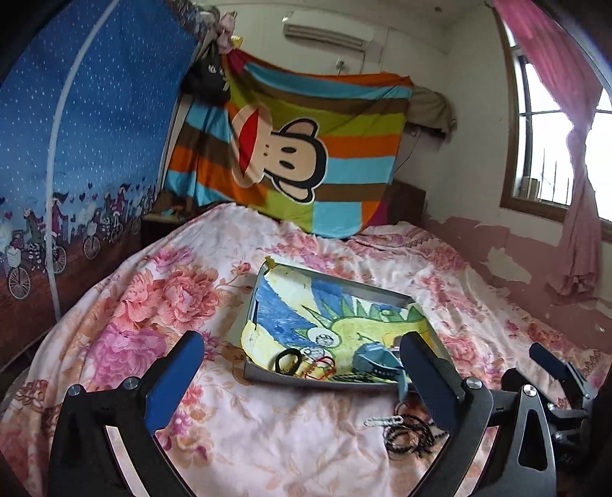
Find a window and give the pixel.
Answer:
[554,145]

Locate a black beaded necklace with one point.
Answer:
(407, 436)

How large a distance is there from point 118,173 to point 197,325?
799 mm

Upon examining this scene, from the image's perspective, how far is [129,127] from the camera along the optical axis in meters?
0.620

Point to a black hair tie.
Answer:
[288,360]

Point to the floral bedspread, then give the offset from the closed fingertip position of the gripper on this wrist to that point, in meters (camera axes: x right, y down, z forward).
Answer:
(171,306), offset (-0.204, 0.028, 0.195)

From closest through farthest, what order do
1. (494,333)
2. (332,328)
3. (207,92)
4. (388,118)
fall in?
(332,328)
(494,333)
(207,92)
(388,118)

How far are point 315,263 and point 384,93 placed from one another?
1734 millimetres

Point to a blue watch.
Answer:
(377,361)

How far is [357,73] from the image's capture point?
1506 mm

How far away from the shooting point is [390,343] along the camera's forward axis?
1.293 ft

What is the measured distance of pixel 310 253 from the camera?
652 mm

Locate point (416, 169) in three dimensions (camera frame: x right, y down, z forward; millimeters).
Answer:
(998, -853, 1763)

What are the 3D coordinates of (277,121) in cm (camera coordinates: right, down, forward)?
(-17.3, -100.3, 139.5)

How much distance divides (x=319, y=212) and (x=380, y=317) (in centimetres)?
99.6

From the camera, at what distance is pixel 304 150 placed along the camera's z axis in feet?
4.814

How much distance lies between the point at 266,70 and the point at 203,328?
1.699m

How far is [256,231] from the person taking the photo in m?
0.641

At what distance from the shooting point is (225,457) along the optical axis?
0.513 feet

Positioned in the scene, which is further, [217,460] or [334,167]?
[334,167]

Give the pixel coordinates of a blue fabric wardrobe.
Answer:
(76, 152)

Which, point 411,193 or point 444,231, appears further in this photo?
point 411,193

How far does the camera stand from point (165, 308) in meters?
0.316
